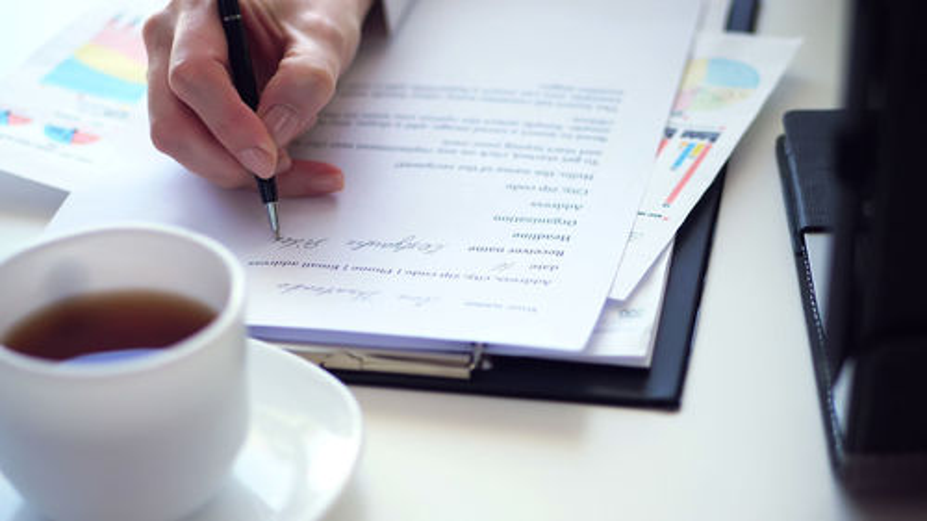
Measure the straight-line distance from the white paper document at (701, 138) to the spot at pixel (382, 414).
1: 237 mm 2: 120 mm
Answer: 1
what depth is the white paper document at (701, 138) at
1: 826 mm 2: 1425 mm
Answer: 1
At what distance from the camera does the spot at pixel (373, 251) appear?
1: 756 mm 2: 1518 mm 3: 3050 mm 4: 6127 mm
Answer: 1
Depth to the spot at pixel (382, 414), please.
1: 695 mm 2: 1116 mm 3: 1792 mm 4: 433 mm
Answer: 1
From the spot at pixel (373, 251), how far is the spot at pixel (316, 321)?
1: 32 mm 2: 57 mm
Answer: 2
